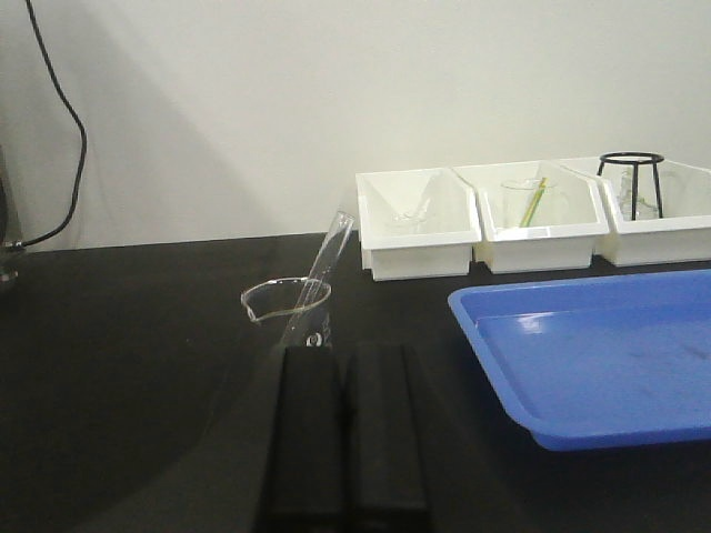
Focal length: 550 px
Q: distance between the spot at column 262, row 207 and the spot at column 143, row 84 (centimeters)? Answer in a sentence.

Going straight from the spot at column 262, row 207 to the spot at column 143, row 84 covers 28.0 cm.

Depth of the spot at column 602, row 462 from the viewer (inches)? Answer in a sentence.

Measured from the camera, the spot at column 602, row 462 is 15.0 in away.

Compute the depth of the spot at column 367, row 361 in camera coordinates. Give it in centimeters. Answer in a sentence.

Along the camera's viewing axis, the spot at column 367, row 361 is 10.2 cm out.

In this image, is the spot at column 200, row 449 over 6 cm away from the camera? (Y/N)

Y.

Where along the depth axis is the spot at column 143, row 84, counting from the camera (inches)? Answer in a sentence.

Relative to the camera, the spot at column 143, row 84 sits at a depth of 36.2 in.

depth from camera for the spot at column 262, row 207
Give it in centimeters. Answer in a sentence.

Relative to the camera, the spot at column 262, row 207 sits at a depth of 97.7 cm.

